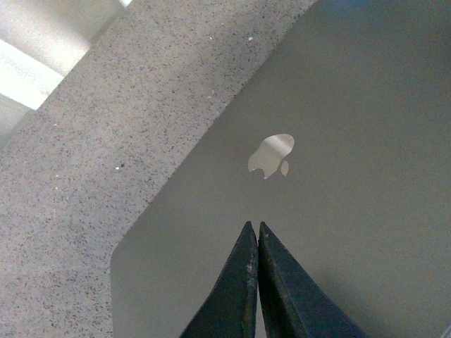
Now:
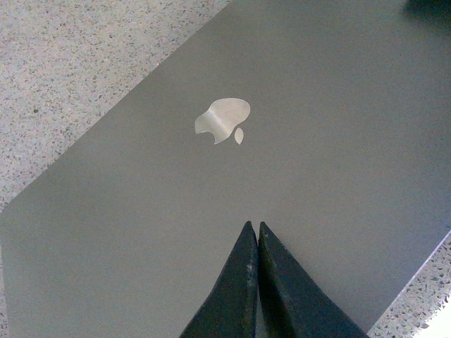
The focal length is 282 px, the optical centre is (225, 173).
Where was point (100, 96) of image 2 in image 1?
[172, 147]
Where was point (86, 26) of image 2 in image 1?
[151, 85]
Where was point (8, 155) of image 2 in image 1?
[107, 205]
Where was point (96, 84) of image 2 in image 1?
[168, 136]
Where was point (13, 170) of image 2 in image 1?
[112, 218]
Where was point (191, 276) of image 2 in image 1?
hidden
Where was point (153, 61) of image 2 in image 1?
[213, 110]
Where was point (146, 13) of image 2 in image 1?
[200, 65]
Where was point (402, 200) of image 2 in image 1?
out of view
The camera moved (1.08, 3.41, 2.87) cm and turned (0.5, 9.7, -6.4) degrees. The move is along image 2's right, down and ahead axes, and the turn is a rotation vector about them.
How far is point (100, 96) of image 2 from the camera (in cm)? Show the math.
Same point in image 1: (172, 147)
Lens distortion: small
Without the rotation = (172, 147) rotated by (-0.5, -9.7, 6.4) degrees = (124, 140)
Shift in y = 140 − 96 = 44 px
Pixels from centre = 140 − 173 = -33 px
Depth = (focal length × move down − pixels from centre × move ahead) ÷ shift = (282 × 3.41 − (-33) × 2.87) ÷ 44 = (961.62 − (-94.71)) ÷ 44 = 1056.33 ÷ 44 = 24.0 cm
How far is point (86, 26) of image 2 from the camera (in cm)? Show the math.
Same point in image 1: (151, 85)
Lens distortion: small
Without the rotation = (151, 85) rotated by (-0.5, -9.7, 6.4) degrees = (109, 72)
Shift in y = 72 − 26 = 46 px
Pixels from centre = 72 − 173 = -101 px
Depth = (focal length × move down − pixels from centre × move ahead) ÷ shift = (282 × 3.41 − (-101) × 2.87) ÷ 46 = (961.62 − (-289.87)) ÷ 46 = 1251.49 ÷ 46 = 27.2 cm
